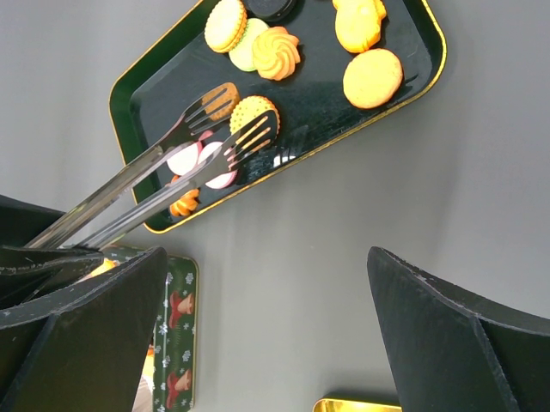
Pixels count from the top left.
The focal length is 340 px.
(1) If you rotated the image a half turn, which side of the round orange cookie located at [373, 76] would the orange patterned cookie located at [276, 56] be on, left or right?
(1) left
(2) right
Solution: (2)
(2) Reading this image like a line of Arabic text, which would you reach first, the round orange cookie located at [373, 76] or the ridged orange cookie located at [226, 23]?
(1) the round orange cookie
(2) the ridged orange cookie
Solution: (1)
